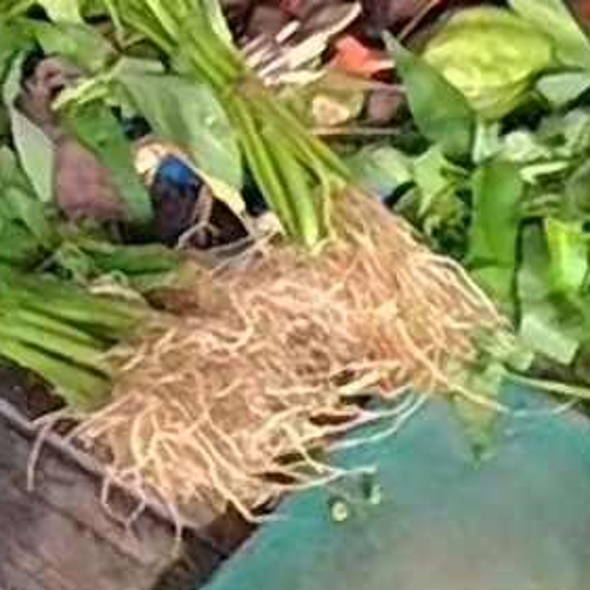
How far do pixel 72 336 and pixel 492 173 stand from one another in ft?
0.796

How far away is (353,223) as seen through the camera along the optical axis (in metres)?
0.660

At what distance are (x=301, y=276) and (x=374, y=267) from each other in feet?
0.130

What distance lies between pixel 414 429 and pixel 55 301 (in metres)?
0.180

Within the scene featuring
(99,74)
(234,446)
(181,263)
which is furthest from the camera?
(99,74)

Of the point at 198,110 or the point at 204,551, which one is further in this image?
the point at 198,110

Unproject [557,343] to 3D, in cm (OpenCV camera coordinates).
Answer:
(13.1, 2.4, 67.7)

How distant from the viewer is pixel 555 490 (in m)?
0.611

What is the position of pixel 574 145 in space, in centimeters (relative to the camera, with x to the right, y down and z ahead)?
(14.9, -8.0, 72.1)

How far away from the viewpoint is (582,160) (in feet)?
2.369

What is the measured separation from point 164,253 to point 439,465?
16.8 centimetres

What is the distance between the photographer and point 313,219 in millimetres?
686

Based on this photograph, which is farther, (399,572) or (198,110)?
(198,110)

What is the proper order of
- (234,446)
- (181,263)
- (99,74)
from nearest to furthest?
(234,446), (181,263), (99,74)

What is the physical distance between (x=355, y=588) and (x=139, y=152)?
27.3 centimetres

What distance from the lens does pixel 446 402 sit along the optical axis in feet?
2.109

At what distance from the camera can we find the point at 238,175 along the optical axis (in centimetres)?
71.9

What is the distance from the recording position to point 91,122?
2.372ft

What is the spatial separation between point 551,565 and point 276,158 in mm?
246

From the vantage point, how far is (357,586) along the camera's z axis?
1.875 ft

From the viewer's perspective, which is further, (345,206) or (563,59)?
(563,59)

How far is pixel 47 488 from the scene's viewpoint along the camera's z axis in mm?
611

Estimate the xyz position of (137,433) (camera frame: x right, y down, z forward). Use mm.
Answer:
(-65, 57, 544)
